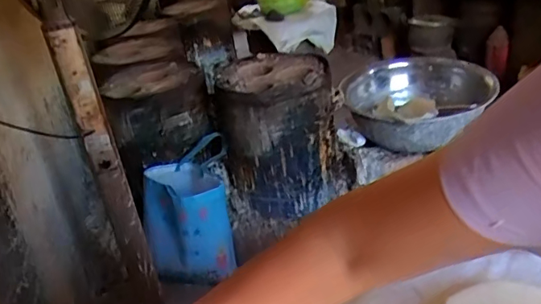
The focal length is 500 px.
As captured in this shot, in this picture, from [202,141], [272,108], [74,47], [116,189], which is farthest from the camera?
[202,141]

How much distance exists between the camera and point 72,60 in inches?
43.99

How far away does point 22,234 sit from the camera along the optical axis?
114.7cm

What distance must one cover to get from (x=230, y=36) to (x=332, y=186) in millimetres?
1389

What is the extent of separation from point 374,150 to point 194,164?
2.031 feet

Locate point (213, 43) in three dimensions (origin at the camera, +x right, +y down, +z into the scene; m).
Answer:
(-0.296, -0.569, 2.602)

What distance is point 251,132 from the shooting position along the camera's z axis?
1.51 meters

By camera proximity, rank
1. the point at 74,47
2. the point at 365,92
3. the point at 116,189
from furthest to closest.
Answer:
the point at 365,92 > the point at 116,189 > the point at 74,47

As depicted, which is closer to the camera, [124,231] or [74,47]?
[74,47]

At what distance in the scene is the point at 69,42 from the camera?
1106 mm

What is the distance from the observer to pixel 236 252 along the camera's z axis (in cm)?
161.2

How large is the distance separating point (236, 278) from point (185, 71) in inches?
52.23

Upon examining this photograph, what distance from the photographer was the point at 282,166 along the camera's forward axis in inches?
62.11

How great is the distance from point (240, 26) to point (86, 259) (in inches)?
66.77

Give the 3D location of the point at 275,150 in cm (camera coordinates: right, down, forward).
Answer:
(1.6, -0.4, 154.8)

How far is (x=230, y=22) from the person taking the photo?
2.87 m

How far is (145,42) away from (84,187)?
25.24 inches

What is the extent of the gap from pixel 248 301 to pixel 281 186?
116.5 centimetres

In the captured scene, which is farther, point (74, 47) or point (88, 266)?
point (88, 266)

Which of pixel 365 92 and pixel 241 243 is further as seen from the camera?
pixel 365 92

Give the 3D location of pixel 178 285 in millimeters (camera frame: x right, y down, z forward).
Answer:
(-297, 432, 1608)

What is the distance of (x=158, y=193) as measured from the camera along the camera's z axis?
1515 mm

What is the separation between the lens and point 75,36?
3.652 ft
